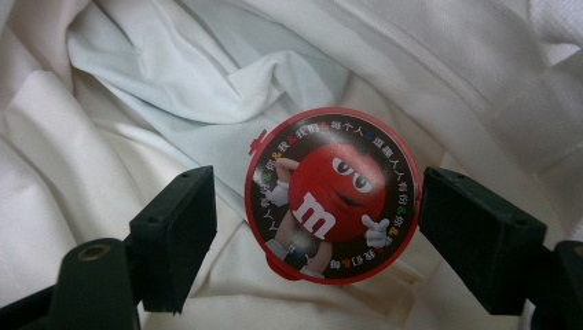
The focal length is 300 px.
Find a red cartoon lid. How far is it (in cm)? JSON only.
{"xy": [333, 187], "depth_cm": 10.4}
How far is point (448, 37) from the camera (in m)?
0.11
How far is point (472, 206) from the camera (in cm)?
7.2
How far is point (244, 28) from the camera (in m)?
0.19
